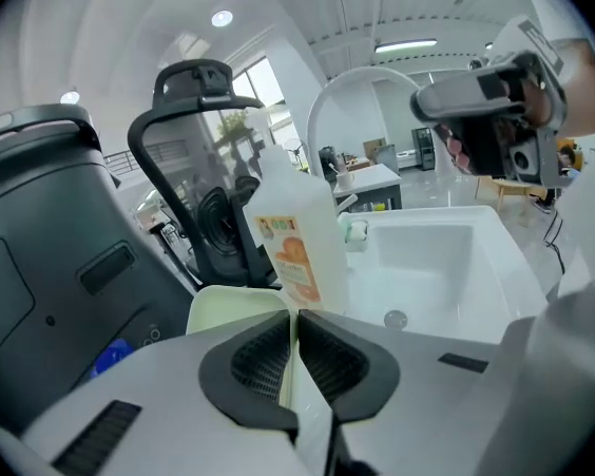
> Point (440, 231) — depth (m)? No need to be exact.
0.33m
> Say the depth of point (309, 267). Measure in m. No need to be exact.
0.18m
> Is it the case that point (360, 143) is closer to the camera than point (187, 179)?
no
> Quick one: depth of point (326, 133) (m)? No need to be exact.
4.09m
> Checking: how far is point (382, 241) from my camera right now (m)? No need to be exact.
0.43m
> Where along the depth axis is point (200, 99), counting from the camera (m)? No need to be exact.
0.32m
